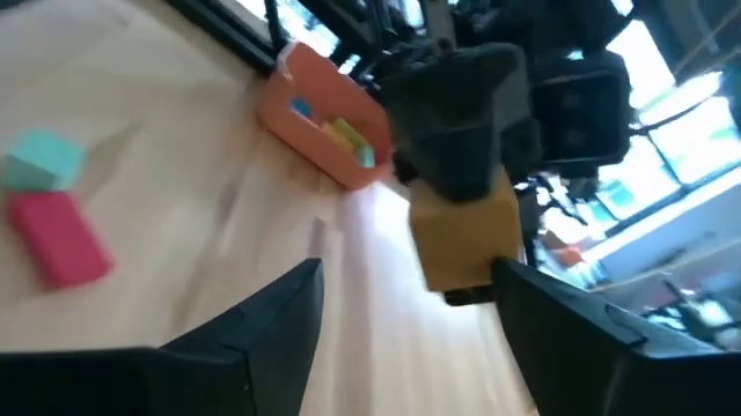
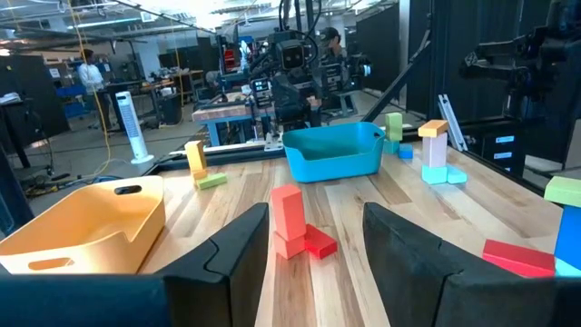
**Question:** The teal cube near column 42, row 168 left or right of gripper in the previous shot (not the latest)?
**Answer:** Left

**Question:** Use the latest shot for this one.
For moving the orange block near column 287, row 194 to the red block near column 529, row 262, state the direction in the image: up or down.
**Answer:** Down

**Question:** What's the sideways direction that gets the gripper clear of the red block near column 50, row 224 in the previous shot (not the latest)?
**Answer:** Right

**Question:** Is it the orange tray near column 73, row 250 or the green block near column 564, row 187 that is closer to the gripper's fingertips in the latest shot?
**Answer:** The green block

